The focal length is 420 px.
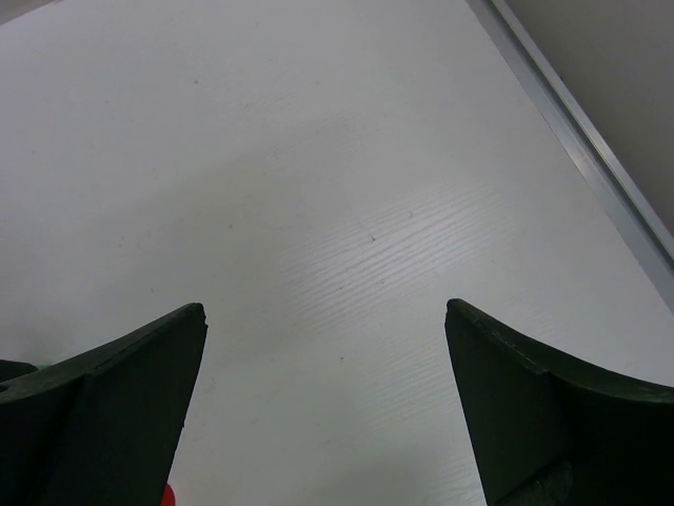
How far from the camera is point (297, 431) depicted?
321mm

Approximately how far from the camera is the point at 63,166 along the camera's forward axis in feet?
1.295

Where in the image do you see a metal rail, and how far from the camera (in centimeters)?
(590, 158), 35.2 centimeters

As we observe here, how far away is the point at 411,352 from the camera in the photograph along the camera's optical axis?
327 mm

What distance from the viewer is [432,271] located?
34.0 cm

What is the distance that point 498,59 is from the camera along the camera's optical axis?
0.379m

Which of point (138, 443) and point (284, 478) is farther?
point (284, 478)

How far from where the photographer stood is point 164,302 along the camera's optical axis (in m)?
0.354

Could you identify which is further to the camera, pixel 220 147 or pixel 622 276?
pixel 220 147

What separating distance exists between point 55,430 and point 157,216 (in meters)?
0.330

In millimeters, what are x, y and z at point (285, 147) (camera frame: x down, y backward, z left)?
(-99, -377, 48)

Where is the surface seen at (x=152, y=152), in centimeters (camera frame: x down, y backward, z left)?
(-9.7, -38.9, 17.6)

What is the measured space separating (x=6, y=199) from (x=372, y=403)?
0.388 m

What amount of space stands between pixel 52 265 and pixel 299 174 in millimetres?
238

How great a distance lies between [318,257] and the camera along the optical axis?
351 mm

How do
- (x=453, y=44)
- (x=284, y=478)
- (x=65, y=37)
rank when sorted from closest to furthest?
(x=284, y=478)
(x=453, y=44)
(x=65, y=37)

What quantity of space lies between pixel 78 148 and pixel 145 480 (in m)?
0.393

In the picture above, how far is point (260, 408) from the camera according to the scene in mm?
328
